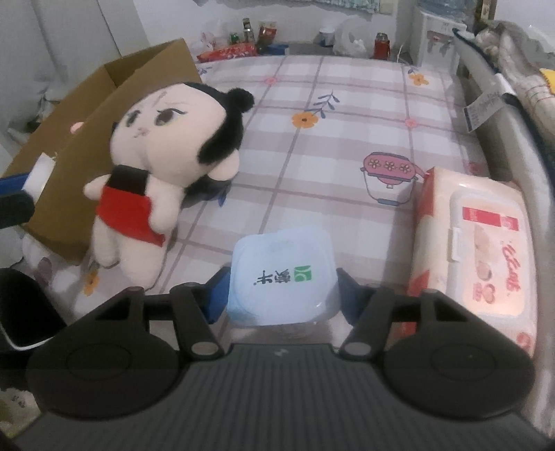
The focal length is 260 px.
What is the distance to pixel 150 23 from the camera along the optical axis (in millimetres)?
1032

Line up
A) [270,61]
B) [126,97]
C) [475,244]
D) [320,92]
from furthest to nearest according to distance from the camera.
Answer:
[270,61] → [320,92] → [126,97] → [475,244]

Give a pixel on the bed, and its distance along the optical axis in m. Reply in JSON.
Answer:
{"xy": [347, 146], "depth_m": 0.300}

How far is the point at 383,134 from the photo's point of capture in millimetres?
304

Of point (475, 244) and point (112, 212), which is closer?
point (475, 244)

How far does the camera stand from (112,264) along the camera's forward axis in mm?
251

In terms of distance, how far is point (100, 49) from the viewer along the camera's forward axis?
3.311 ft

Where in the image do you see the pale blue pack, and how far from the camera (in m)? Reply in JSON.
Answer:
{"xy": [283, 274], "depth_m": 0.133}

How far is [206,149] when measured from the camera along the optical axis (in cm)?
22.5

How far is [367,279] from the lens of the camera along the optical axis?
21.0 cm

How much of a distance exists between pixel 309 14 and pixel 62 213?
1.705m

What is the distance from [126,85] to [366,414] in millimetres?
408

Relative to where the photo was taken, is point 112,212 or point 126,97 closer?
point 112,212

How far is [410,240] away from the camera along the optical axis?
222 millimetres

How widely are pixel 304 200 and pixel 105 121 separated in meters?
0.280

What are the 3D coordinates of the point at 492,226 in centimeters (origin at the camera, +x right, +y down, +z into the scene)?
(16.5, 1.0, 15.5)

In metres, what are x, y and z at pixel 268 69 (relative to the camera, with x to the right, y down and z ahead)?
(-0.025, -0.267, 0.430)

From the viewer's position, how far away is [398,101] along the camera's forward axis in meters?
0.336

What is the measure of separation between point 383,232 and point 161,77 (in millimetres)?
388
